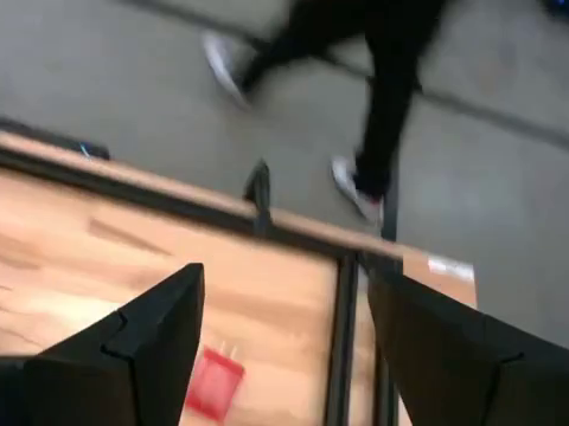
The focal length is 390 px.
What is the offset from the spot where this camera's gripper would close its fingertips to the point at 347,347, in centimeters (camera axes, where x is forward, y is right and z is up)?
(32.9, 6.9, -13.2)

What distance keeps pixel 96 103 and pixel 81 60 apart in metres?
0.21

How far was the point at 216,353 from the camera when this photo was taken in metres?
0.39

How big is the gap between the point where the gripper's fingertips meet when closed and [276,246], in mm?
371

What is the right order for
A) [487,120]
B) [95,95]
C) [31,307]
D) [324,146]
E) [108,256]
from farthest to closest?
[487,120] > [324,146] > [95,95] > [108,256] > [31,307]

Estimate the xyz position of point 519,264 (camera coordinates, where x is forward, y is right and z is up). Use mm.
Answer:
(1570, 910, -201)

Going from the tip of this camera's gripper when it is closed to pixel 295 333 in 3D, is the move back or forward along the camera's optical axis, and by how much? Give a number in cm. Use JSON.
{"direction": "forward", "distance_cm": 33.0}

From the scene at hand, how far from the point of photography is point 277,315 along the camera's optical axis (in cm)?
44.2

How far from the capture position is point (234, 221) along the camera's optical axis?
465mm

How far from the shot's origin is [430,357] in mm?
78

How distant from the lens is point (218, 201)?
1.542ft

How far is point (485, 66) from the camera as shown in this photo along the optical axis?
211.6cm

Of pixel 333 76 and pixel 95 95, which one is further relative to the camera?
pixel 333 76

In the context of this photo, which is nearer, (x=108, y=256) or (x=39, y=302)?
(x=39, y=302)

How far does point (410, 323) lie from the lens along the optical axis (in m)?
0.09

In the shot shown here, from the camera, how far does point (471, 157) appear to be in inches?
69.54

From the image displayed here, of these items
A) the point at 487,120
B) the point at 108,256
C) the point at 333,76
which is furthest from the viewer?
the point at 487,120

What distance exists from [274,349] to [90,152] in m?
0.34

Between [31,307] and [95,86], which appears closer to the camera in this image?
[31,307]

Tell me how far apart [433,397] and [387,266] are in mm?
423

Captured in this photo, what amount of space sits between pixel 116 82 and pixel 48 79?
232mm

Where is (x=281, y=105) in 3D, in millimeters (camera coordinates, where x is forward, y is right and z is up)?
(1565, -15, 434)

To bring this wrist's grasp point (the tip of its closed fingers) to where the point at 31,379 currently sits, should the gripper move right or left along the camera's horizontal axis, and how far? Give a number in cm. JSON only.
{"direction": "left", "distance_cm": 2.5}

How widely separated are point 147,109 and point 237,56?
19.13 inches

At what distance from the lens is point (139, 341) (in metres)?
0.06

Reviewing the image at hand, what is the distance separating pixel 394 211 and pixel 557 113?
1284mm

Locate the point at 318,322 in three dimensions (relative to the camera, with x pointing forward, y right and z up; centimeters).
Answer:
(45.3, 3.8, -12.8)
